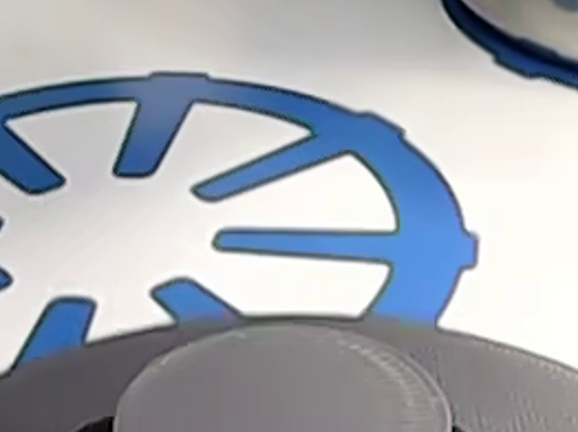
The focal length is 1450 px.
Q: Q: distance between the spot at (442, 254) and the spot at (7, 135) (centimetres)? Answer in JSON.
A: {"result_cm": 7.5}
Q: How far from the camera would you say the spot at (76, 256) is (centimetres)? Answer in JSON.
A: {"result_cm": 19.1}
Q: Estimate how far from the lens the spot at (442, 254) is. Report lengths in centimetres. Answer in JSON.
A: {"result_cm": 18.8}
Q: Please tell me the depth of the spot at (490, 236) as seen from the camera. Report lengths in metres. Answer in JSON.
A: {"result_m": 0.192}
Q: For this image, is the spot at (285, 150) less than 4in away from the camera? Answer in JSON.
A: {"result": false}
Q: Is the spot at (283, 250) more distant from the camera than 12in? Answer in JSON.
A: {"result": false}
